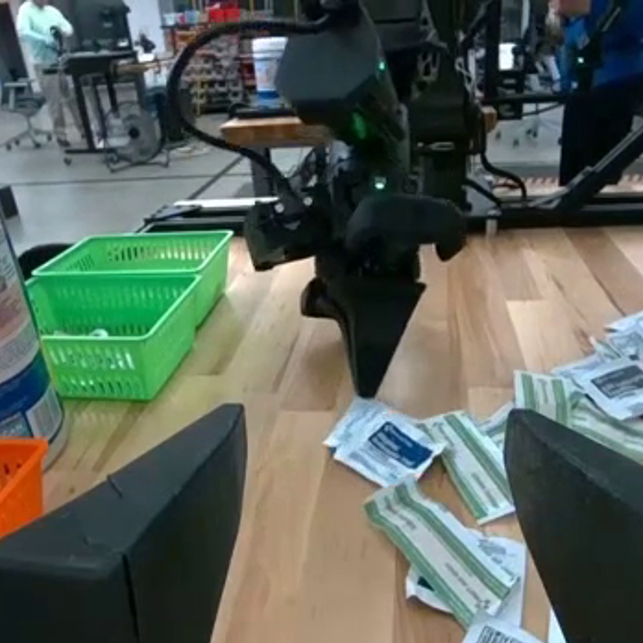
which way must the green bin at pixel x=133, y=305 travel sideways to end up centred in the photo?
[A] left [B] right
[B] right

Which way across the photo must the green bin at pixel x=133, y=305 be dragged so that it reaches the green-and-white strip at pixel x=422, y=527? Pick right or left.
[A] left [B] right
[B] right

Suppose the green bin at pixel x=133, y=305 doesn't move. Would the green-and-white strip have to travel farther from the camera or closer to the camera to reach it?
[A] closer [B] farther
[B] farther

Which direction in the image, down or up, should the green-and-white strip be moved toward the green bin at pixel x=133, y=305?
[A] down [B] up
[B] up

